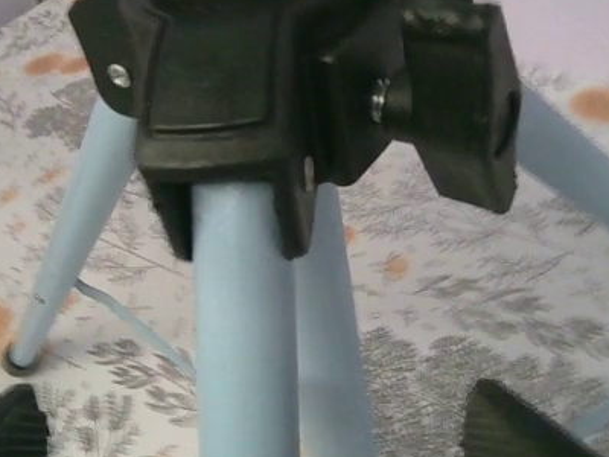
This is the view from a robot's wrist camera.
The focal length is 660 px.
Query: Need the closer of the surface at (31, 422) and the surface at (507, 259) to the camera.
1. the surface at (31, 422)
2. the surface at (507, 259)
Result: 1.
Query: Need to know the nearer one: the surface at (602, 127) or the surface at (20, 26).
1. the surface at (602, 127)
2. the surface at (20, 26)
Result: 1.
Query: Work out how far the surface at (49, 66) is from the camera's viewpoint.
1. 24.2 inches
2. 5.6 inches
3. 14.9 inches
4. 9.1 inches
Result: 1.
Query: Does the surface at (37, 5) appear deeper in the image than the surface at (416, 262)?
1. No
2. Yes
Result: 2.
